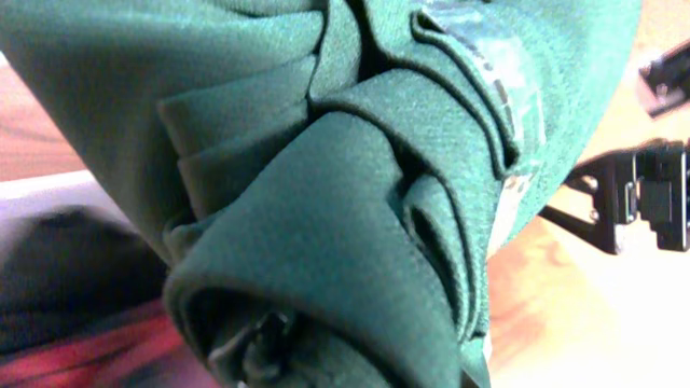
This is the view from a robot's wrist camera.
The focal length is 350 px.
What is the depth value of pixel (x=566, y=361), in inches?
23.3 in.
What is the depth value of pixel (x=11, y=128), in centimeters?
35.3 cm.
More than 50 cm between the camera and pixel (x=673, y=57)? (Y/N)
N.
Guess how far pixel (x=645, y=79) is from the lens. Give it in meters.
0.230 m.
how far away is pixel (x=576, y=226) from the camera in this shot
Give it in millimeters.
234 mm.
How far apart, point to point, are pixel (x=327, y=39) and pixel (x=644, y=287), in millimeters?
1157 mm.
